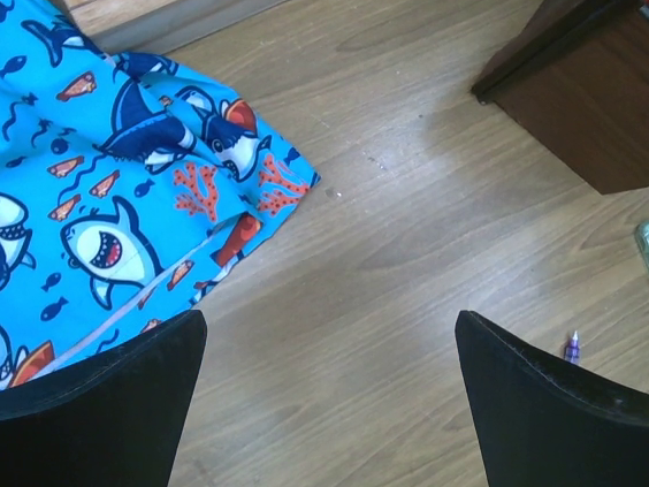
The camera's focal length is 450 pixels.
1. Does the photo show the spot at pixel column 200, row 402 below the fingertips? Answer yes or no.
Yes.
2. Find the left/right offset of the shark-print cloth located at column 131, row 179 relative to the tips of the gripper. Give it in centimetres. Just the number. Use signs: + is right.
-13.4
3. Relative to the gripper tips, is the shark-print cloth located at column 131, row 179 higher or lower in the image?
Higher.
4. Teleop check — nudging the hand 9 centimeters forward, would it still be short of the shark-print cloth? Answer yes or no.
Yes.
